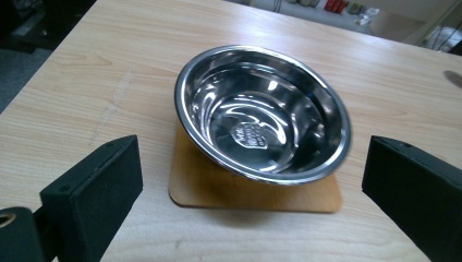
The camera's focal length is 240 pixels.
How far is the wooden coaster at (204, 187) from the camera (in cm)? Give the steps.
Physical size ≈ 13.0 cm
Edge pixels: (173, 163), (329, 212)
Size in the image = √((329 − 173)² + (212 − 163)²) = 164 px
Distance from the camera = focal length × physical size ÷ size in the image = 240 × 13.0 ÷ 164 = 19.0 cm
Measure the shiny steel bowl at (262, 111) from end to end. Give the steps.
Physical size ≈ 13.1 cm
Edge pixels: (175, 86), (349, 144)
Size in the image = √((349 − 175)² + (144 − 86)²) = 183 px
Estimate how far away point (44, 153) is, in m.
0.17
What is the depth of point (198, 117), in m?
0.20
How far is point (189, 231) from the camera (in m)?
0.16
